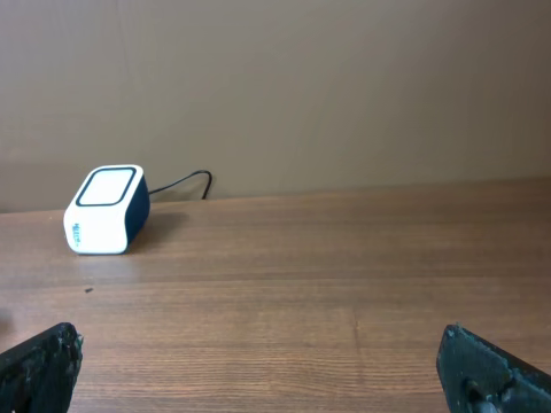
<question>Given the surface at (248, 68) and the surface at (211, 266), return the one farther from the camera.</question>
<answer>the surface at (248, 68)</answer>
<question>Which is the far one, the surface at (340, 371) or the surface at (153, 189)?</question>
<answer>the surface at (153, 189)</answer>
<question>What's the depth of the surface at (463, 193) in this frame, in inches?</question>
<answer>23.7 in</answer>
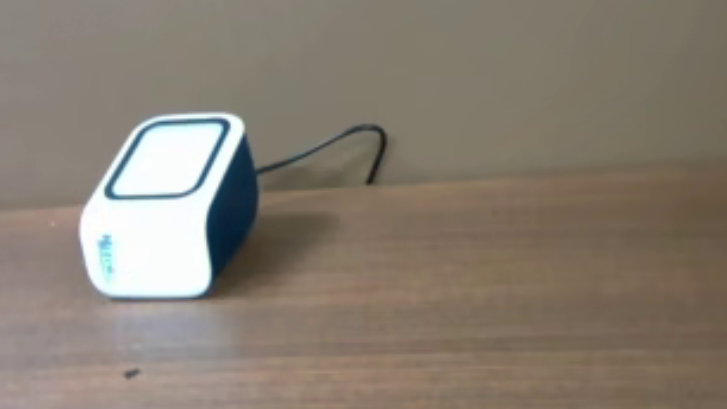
<question>Given the surface at (257, 322) and the surface at (352, 79), return the one farther from the camera.</question>
<answer>the surface at (352, 79)</answer>
<question>Which is the far one, the surface at (150, 284) or the surface at (545, 362)?</question>
<answer>the surface at (150, 284)</answer>
<question>What's the depth of the surface at (215, 222) in this frame, in inches?</question>
<answer>20.6 in</answer>
